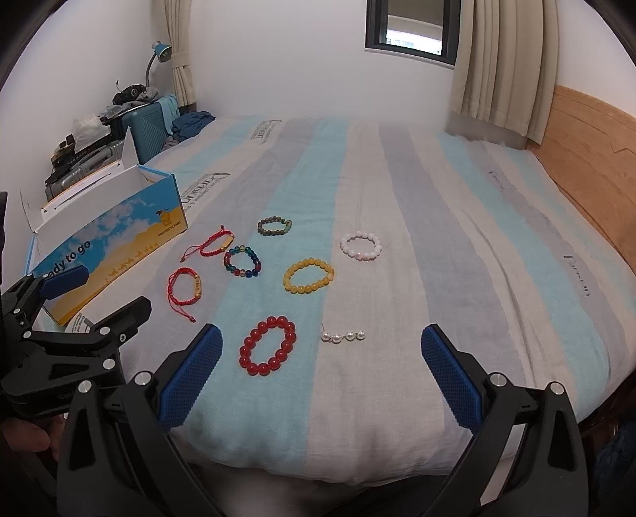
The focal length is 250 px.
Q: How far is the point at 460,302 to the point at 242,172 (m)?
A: I get 0.644 meters.
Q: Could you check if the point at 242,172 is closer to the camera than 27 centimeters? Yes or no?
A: no
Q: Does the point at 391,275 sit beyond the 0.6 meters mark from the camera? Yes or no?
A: no
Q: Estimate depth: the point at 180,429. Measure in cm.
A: Depth: 18.1 centimeters.
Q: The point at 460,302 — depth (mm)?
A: Around 321 millimeters.
